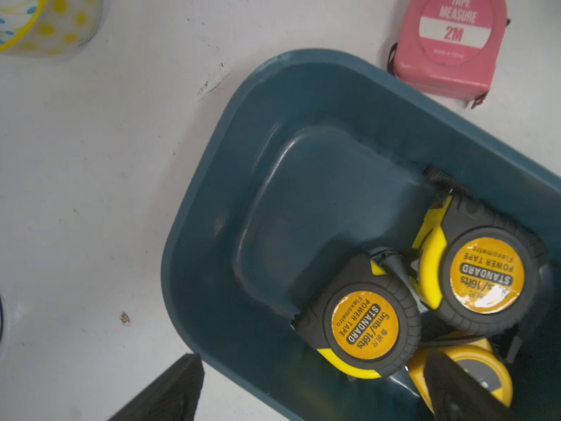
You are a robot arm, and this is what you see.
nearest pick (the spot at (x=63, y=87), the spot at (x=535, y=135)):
The spot at (x=535, y=135).
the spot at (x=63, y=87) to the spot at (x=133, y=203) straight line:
11 cm.
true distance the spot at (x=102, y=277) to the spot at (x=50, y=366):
12 cm.
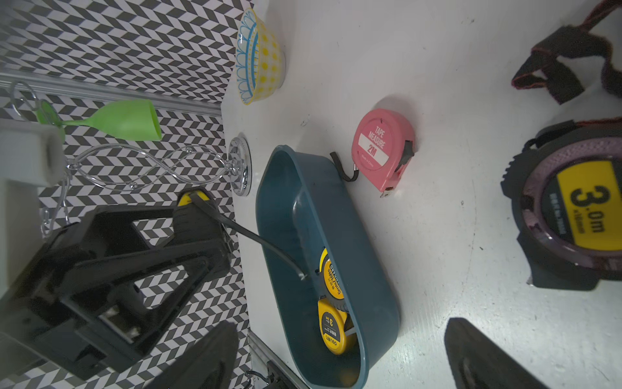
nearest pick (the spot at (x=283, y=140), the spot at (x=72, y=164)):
The spot at (x=283, y=140).
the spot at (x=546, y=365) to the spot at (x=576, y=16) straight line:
18 cm.
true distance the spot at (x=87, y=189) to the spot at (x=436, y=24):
80 cm.
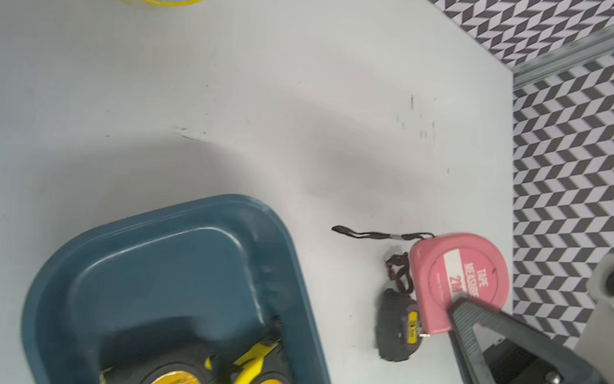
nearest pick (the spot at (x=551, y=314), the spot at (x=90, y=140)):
The spot at (x=90, y=140).
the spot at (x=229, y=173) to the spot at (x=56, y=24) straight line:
17 cm.
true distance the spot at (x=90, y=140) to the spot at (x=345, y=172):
27 cm.
